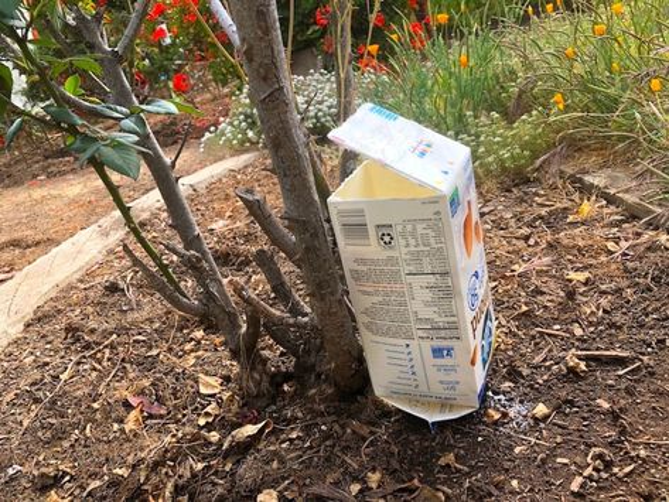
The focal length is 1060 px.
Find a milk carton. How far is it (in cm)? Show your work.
Position in the image: (416, 265)
Edge pixels: (385, 109), (441, 417)
Size in pixels = sqrt((441 - 385)**2 + (417 - 109)**2) = 313 px
Actual size ~ 22.3 cm
Depth = focal length * actual size / size in pixels = 1060 * 22.3 / 313 = 75.5 cm
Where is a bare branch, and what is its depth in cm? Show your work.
Position in the image: (268, 308)
Edge pixels: (227, 282), (313, 327)
Size in pixels = sqrt((313 - 227)**2 + (327 - 282)**2) = 97 px
Actual size ~ 7.6 cm
Depth = focal length * actual size / size in pixels = 1060 * 7.6 / 97 = 83.1 cm
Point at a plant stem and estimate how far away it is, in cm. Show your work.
Position in the image: (135, 226)
Edge pixels: (92, 160), (184, 297)
Size in pixels = sqrt((184 - 92)**2 + (297 - 160)**2) = 165 px
Actual size ~ 13.2 cm
Depth = focal length * actual size / size in pixels = 1060 * 13.2 / 165 = 84.8 cm
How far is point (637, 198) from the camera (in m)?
1.109
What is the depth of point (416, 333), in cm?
77.1
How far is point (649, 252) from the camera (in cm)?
100.9
